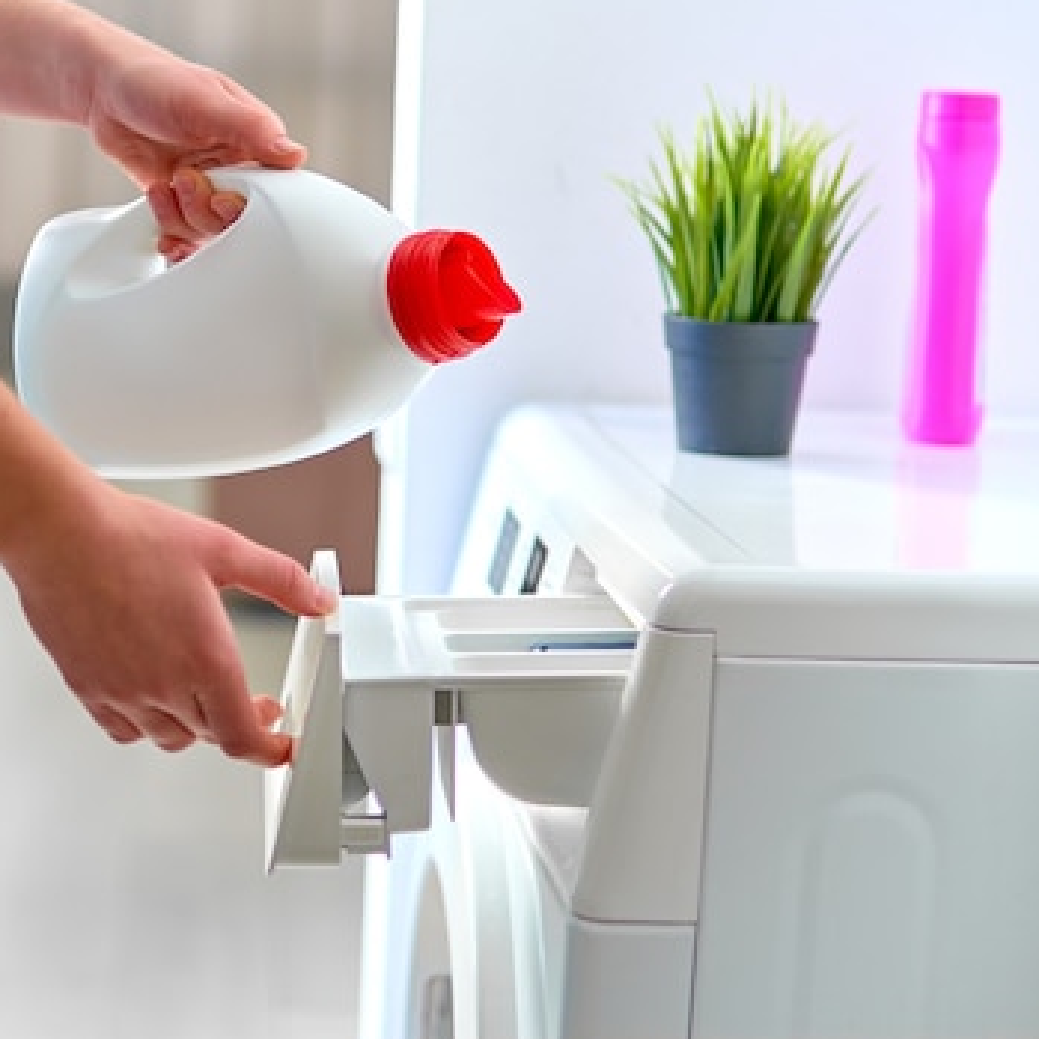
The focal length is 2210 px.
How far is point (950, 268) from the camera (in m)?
1.426
